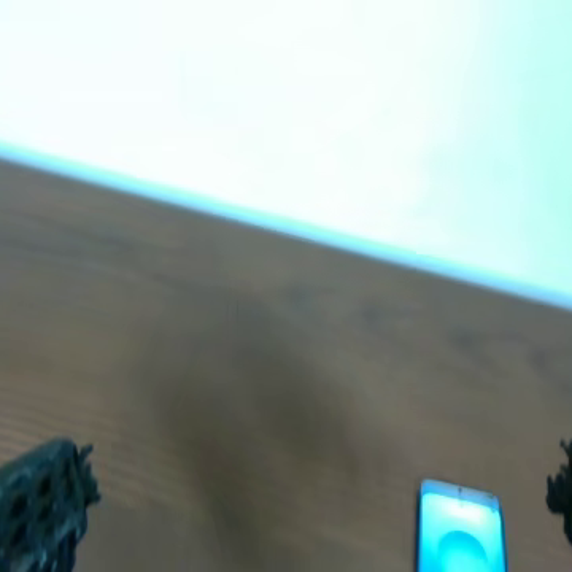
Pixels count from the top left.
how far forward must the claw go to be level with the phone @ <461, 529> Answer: roughly 21.9 cm
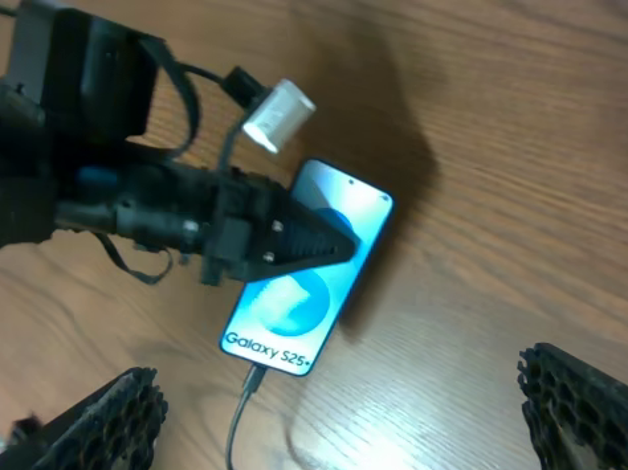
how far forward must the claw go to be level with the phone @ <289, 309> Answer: roughly 19.4 cm
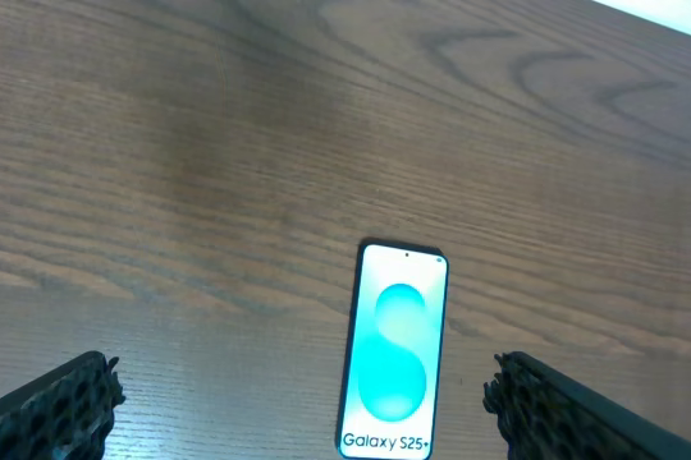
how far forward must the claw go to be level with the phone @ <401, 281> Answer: roughly 19.7 cm
